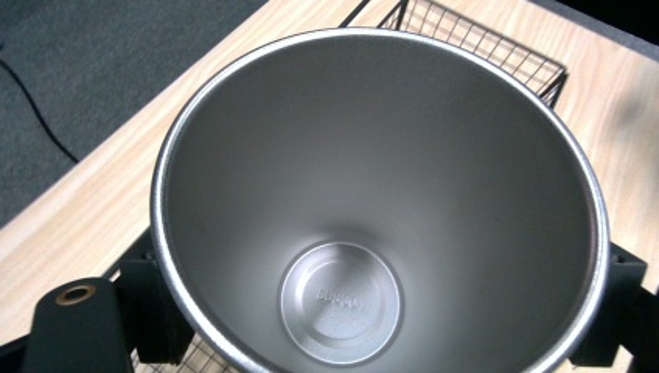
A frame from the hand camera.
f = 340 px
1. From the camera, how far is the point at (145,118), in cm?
The point at (145,118) sits about 31 cm away.
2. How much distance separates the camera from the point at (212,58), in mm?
About 349 mm.
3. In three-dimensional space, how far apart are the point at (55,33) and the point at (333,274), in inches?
Estimated: 64 in.
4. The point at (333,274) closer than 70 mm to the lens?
no
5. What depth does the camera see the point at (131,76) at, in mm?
About 1196 mm.
